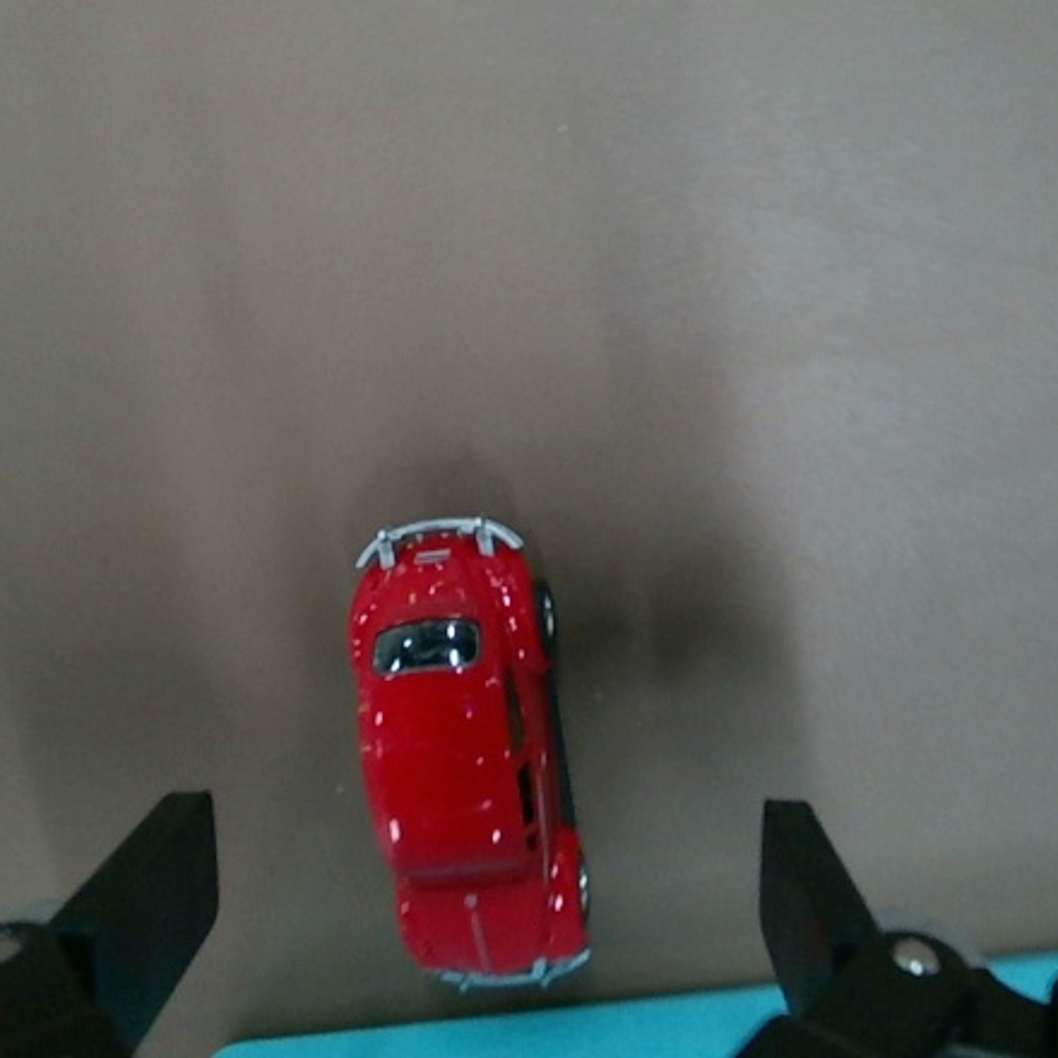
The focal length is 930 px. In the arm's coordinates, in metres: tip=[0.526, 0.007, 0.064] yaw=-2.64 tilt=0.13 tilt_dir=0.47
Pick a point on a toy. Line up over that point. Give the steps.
Toy: pixel (453, 626)
Going straight down, the gripper lands at: (530, 740)
Gap right in the picture ≈ -0.017 m
Gap up in the picture ≈ 0.025 m
Picture right, in the arm's axes = (cos(yaw), sin(yaw)) = (cos(-2.64), sin(-2.64)) = (-0.877, -0.481)
Picture up, in the arm's axes = (-sin(yaw), cos(yaw)) = (0.481, -0.877)
Move = gap right × picture right + gap up × picture up = -0.017 × (-0.877, -0.481) + 0.025 × (0.481, -0.877) = (0.027, -0.014) m
Target = tip + move = (0.526, 0.007) + (0.027, -0.014) = (0.553, -0.007) m
Distance to move = √(0.027² + (-0.014)²) = 0.030 m
Lined up to begin with (within 0.02 m)? 0.030 ≥ 0.02, so no
